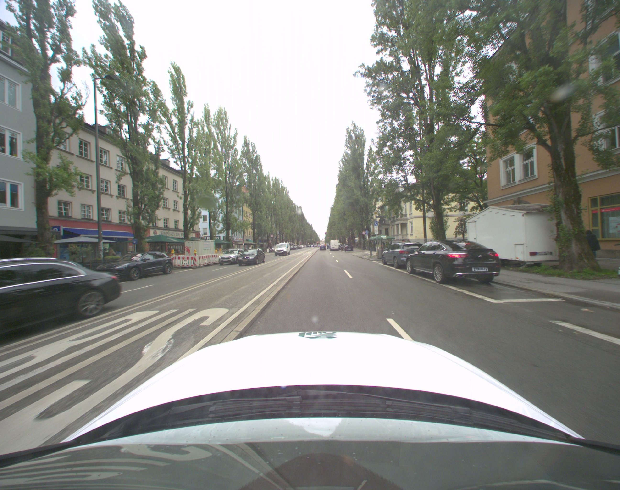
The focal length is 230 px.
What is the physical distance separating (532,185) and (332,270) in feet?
54.2

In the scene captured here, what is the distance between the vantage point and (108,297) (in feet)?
20.3

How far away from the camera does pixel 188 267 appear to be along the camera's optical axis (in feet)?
67.8

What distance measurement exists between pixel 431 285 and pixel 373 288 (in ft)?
6.93

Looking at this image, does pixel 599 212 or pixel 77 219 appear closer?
pixel 599 212

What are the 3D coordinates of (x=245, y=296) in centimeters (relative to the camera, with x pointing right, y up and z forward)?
(-194, -148, 656)

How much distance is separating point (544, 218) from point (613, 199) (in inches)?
305

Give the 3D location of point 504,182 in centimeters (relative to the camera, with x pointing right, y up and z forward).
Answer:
(1624, 518, 1983)

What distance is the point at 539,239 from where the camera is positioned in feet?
33.0

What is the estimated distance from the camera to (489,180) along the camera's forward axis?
21.6 meters

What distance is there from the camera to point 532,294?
636 centimetres

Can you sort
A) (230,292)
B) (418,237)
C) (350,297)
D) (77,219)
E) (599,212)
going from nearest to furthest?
(350,297) → (230,292) → (599,212) → (77,219) → (418,237)

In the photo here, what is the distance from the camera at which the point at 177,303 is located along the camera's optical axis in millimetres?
6066

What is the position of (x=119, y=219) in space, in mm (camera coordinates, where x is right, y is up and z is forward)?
(-21949, 2628, 26137)

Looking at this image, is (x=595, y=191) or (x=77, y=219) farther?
(x=77, y=219)

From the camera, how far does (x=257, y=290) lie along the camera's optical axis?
7.30 metres

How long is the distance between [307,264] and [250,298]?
1145cm

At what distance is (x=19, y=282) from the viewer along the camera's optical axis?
14.0 feet

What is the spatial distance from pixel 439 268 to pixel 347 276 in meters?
3.85

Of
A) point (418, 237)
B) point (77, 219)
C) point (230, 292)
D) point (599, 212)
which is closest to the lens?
point (230, 292)

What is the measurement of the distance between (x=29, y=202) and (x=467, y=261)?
29.2 meters

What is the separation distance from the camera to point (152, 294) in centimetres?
832

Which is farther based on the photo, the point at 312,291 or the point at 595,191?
the point at 595,191
